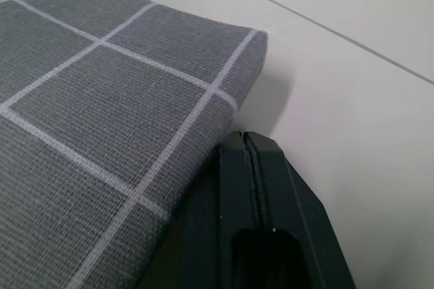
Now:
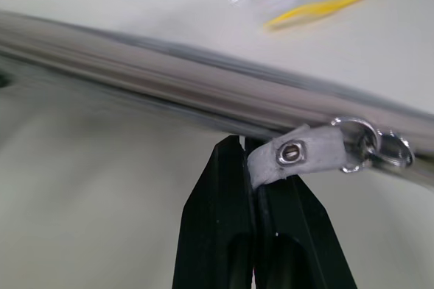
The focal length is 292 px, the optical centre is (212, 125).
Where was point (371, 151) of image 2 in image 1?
moved
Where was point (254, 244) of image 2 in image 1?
on the gripper
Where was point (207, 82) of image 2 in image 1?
moved
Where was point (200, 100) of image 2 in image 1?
moved
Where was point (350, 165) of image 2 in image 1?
moved
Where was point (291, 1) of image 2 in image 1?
out of view
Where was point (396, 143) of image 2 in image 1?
moved
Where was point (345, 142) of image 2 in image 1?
moved
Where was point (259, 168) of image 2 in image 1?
moved
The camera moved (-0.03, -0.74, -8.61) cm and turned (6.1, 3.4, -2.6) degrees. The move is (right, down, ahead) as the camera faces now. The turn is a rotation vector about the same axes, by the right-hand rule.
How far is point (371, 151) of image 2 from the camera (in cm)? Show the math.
Match in image 1: it moved, so can't triangulate
Depth by eye ≈ 7.4 cm
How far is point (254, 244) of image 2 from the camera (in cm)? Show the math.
Match in image 1: it moves with the camera, so can't triangulate
Depth by eye ≈ 6.2 cm
